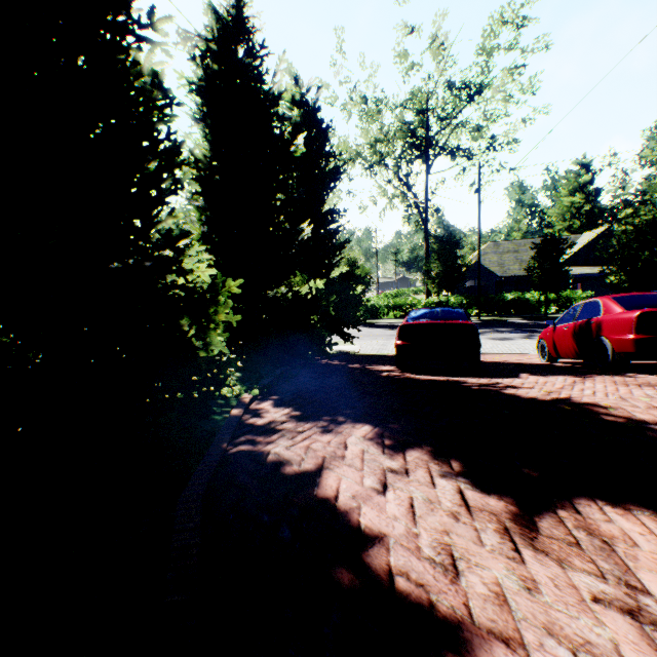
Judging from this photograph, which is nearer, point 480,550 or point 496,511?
point 480,550

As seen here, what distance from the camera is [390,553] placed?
2049mm

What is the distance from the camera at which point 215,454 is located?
3.43 meters

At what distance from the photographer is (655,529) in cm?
212

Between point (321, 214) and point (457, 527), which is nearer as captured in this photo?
point (457, 527)

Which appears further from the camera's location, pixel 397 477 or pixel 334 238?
pixel 334 238

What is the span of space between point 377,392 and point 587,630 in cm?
429

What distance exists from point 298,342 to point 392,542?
806 centimetres

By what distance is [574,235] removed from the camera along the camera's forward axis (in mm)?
38844

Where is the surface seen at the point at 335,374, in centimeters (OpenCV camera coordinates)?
(16, 110, 789)

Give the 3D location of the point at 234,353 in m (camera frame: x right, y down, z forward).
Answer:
(-2.54, 0.68, 8.87)

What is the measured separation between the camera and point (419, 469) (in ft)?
9.69

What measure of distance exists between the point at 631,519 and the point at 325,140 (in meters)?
15.0

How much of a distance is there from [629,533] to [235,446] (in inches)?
133

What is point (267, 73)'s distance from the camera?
9.14 metres

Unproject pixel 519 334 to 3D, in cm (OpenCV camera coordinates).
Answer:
(1112, 33, 1908)

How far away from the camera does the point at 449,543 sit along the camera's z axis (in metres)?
2.10

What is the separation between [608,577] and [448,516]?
34.3 inches

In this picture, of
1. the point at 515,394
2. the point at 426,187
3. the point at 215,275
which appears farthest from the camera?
the point at 426,187

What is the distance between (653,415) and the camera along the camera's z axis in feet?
12.4

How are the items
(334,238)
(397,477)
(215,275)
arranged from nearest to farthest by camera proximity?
(397,477)
(215,275)
(334,238)

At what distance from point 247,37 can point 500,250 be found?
3866cm

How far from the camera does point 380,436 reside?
364 centimetres
